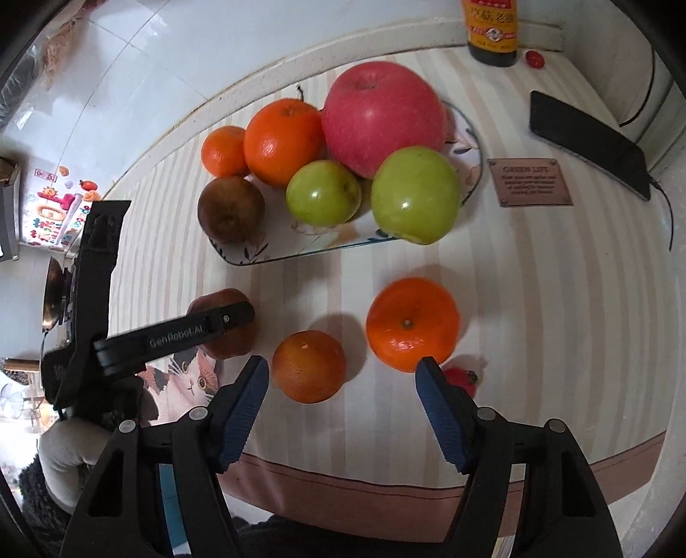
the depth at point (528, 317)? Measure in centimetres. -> 16.1 centimeters
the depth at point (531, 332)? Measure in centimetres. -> 15.9 centimeters
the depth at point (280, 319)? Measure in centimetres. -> 23.9 centimeters
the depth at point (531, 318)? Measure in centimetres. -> 16.0 centimeters
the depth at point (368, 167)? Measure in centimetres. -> 17.2 centimeters
